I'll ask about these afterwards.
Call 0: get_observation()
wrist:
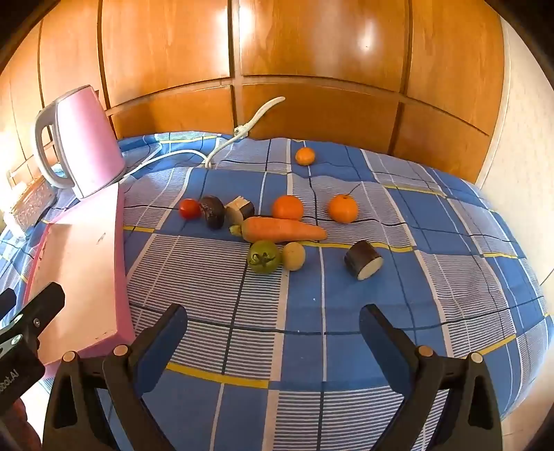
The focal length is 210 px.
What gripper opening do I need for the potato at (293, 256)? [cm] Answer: Approx. 2.4 cm
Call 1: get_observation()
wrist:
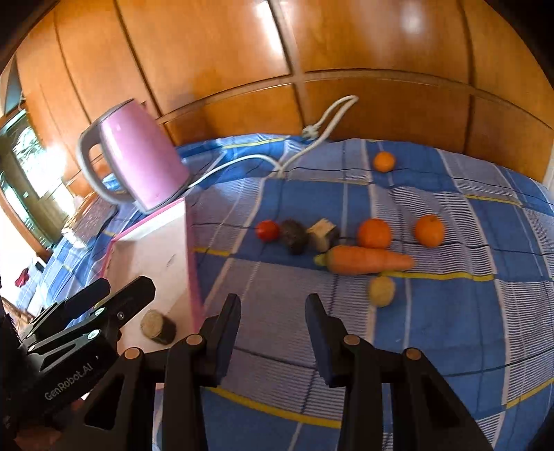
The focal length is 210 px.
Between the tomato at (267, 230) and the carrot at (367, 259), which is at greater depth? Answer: The tomato
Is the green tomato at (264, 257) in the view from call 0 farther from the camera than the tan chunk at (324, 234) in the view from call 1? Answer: No
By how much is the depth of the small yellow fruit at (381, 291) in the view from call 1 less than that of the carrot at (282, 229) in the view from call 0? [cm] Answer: 5.5 cm
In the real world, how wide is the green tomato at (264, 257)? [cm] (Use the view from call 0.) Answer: Approx. 3.2 cm
